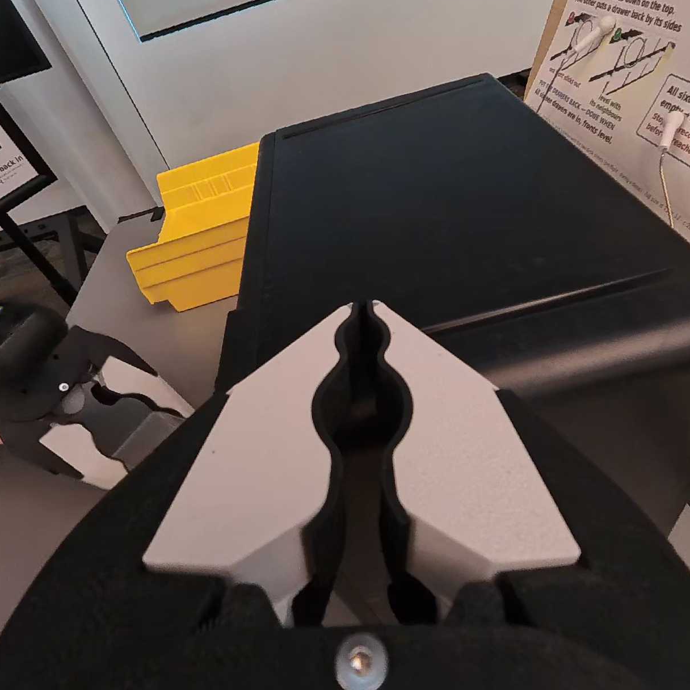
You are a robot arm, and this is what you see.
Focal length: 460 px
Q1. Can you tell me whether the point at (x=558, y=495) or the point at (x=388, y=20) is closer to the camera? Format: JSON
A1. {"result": "point at (x=558, y=495)"}

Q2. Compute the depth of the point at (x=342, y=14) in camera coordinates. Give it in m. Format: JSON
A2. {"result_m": 2.47}

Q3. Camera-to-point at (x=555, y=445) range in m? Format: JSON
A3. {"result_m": 0.08}

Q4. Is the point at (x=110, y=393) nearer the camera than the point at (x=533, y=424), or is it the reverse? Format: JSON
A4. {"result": "point at (x=533, y=424)"}

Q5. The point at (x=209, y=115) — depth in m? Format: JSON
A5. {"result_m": 2.73}

